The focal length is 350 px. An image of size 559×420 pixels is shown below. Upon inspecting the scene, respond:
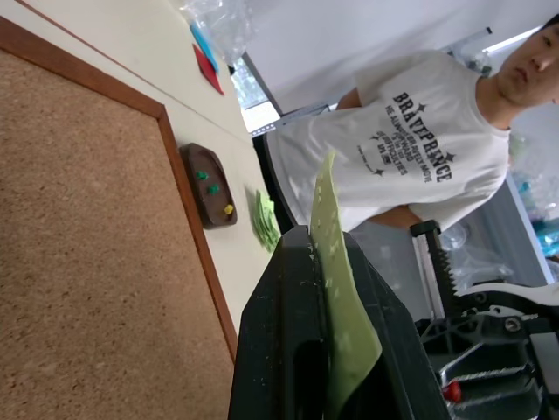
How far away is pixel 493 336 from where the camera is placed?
112mm

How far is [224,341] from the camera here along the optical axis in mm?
274

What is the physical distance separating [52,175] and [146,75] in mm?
190

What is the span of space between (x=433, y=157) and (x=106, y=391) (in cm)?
86.4

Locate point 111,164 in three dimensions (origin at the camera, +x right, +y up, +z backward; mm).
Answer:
(-102, 28, -209)

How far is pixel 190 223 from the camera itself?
284mm

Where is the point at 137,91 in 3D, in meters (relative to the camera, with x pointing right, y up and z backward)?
(-0.110, 0.092, -0.266)

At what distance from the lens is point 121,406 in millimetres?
161

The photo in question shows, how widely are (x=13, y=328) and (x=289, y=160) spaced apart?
0.824m

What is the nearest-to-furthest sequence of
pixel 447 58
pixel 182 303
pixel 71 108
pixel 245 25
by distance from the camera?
pixel 71 108 → pixel 182 303 → pixel 245 25 → pixel 447 58

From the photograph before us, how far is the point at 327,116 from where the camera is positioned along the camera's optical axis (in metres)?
0.944

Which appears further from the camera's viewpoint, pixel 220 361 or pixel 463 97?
pixel 463 97

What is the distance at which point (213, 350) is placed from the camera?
10.01 inches

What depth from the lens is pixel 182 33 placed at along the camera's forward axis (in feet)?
1.525

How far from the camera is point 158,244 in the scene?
23.1 cm

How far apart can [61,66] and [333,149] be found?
759mm

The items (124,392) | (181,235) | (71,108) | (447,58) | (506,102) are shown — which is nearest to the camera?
(124,392)

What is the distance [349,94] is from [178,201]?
841 mm

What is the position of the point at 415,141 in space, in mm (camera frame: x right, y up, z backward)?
(336, 173, -859)

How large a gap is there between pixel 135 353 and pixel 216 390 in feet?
0.277

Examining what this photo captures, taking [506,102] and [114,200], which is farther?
[506,102]

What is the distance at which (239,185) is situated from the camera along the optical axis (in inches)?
19.14

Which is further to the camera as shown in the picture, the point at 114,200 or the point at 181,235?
the point at 181,235
